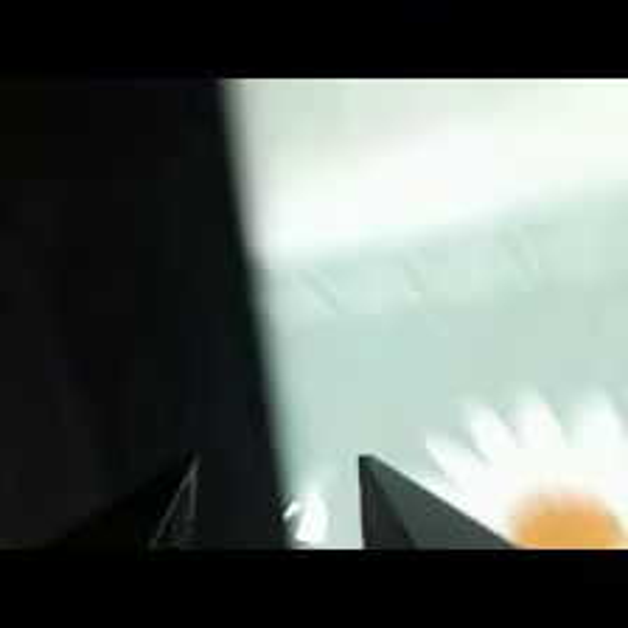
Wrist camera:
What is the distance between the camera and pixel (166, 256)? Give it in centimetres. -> 27.8 centimetres
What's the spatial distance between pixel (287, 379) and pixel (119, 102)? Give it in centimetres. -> 13.2 centimetres
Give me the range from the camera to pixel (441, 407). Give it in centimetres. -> 25.2 centimetres
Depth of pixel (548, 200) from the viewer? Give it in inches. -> 8.1 inches
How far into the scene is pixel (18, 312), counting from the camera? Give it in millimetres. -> 331 millimetres
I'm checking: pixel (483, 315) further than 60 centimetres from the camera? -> no
